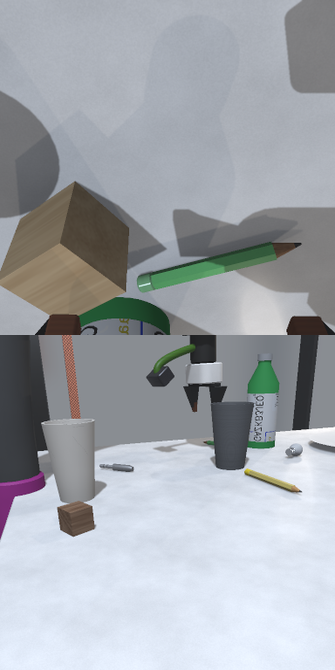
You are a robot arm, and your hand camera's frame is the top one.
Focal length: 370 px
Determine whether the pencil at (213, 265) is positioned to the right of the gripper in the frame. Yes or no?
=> yes
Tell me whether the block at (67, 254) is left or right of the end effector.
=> left
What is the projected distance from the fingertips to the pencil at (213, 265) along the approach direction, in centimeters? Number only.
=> 7.5
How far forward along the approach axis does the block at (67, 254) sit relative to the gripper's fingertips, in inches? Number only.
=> 1.6
